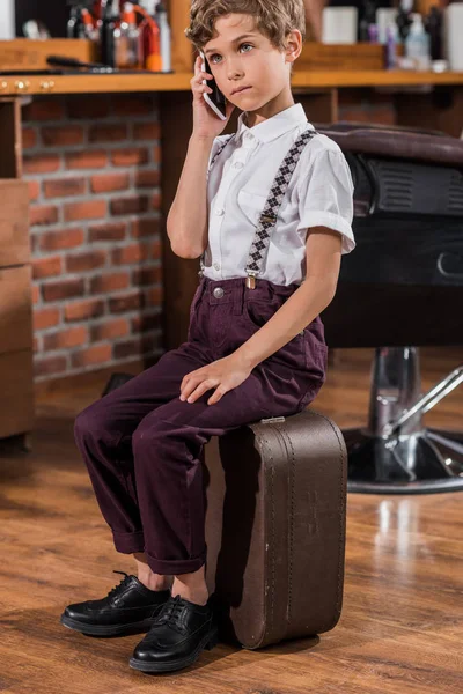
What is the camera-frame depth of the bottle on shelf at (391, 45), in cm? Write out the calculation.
Opposite edges: (391, 22), (393, 67)
Real span parallel to the image plane: about 16.5 cm
Apparent span = sqrt((393 - 391)^2 + (67 - 22)^2) = 45 px
Focal length: about 1820 px
Depth = focal length * real span / apparent span = 1820 * 16.5 / 45 = 667.3 cm
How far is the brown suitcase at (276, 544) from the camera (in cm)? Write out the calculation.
Opposite edges: (276, 418), (279, 644)
Real span parallel to the image plane: about 35.0 cm
Apparent span = sqrt((279 - 276)^2 + (644 - 418)^2) = 226 px
Depth = focal length * real span / apparent span = 1820 * 35.0 / 226 = 281.9 cm
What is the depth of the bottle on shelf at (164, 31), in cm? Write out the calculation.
Opposite edges: (160, 0), (169, 71)
Real span parallel to the image plane: about 21.3 cm
Apparent span = sqrt((169 - 160)^2 + (71 - 0)^2) = 72 px
Depth = focal length * real span / apparent span = 1820 * 21.3 / 72 = 538.4 cm
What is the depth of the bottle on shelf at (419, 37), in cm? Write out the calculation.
Opposite edges: (417, 13), (417, 69)
Real span parallel to the image plane: about 20.6 cm
Apparent span = 69 - 13 = 56 px
Depth = focal length * real span / apparent span = 1820 * 20.6 / 56 = 669.5 cm
